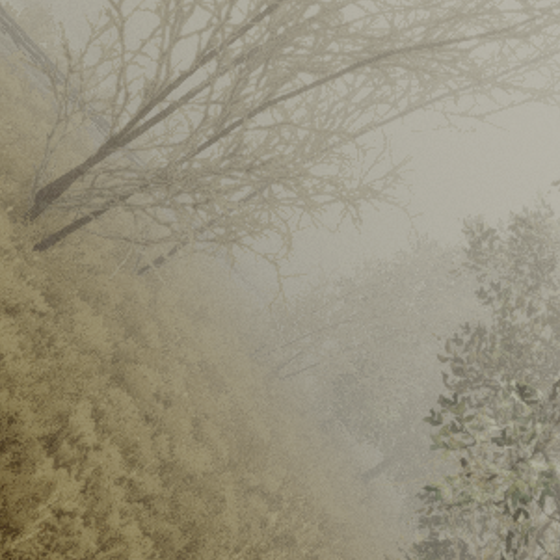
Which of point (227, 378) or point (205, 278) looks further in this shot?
point (205, 278)

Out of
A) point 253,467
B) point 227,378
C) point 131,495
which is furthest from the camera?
point 227,378

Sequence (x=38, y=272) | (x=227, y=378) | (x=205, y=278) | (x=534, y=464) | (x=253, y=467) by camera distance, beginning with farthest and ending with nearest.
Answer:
(x=205, y=278) → (x=227, y=378) → (x=253, y=467) → (x=38, y=272) → (x=534, y=464)

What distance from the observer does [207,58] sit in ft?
32.6

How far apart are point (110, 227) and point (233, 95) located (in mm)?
6699

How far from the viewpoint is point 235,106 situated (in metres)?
10.7

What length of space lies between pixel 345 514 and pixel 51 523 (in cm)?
1363

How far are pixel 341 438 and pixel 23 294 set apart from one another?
25.9 m

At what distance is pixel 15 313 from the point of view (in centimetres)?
892

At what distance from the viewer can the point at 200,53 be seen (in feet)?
32.0

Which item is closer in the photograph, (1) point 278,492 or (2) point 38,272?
(2) point 38,272

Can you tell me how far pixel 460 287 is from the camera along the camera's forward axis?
2656 cm

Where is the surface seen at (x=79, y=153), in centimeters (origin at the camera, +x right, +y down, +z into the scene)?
(-565, -379, 1829)

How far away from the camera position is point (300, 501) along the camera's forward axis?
1448cm

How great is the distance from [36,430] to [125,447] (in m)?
2.36

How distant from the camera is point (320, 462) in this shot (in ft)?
72.3

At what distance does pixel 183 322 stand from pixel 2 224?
674 cm

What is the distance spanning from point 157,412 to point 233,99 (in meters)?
5.47

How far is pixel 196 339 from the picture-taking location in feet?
54.0

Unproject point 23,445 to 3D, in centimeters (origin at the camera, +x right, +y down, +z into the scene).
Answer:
(-235, 150, 651)

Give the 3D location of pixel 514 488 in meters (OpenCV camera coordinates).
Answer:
(2.68, 2.33, 6.73)

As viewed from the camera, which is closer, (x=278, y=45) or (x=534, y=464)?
(x=534, y=464)

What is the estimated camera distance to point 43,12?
2722cm
